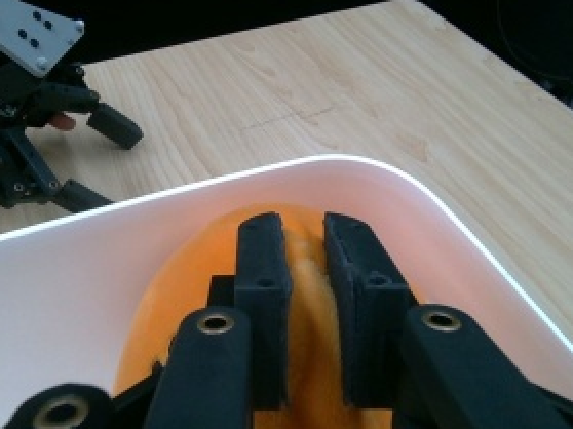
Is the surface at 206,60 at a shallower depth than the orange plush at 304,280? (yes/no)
No
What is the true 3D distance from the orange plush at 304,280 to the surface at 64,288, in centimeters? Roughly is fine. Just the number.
11
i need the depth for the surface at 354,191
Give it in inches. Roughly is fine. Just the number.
7
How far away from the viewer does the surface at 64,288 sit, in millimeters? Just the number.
156
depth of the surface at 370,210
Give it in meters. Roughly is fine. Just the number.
0.17
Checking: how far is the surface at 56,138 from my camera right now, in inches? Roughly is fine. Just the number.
14
